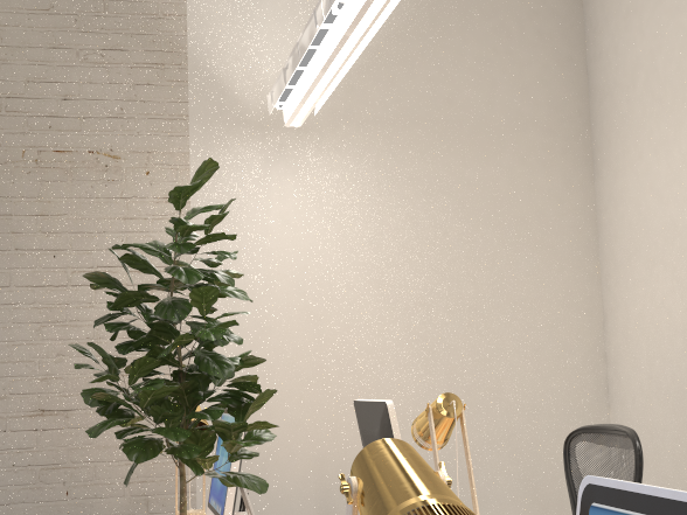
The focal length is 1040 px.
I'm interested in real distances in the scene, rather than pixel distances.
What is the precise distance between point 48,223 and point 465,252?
1900mm

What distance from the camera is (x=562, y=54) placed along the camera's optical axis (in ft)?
16.9

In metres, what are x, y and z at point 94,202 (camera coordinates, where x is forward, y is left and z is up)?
(4.56, 1.09, 0.24)

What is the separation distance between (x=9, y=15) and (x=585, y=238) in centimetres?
286

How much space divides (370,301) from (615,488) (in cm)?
396

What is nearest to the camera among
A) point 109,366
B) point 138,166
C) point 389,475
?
point 389,475

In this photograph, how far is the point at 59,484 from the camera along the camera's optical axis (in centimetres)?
438

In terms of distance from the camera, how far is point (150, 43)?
15.4 ft

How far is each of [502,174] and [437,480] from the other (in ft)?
13.3

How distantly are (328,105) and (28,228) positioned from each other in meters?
1.46

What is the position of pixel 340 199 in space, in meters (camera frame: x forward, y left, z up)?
(4.80, 0.01, 0.27)

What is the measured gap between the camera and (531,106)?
5.08m

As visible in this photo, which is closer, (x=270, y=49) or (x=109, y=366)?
(x=109, y=366)

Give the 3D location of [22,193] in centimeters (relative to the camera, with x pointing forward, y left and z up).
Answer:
(450, 138, 28)

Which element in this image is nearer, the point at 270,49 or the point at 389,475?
the point at 389,475

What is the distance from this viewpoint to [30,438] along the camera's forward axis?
4381mm

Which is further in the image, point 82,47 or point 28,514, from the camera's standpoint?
point 82,47

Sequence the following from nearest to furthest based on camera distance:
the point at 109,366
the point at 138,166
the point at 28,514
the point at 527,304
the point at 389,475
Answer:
the point at 389,475
the point at 109,366
the point at 28,514
the point at 138,166
the point at 527,304

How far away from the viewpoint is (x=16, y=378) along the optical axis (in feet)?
14.4

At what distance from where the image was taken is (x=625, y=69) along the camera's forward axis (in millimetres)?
4779

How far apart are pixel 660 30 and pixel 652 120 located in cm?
39

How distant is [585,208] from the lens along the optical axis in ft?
16.6

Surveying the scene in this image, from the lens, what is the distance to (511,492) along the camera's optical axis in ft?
15.8
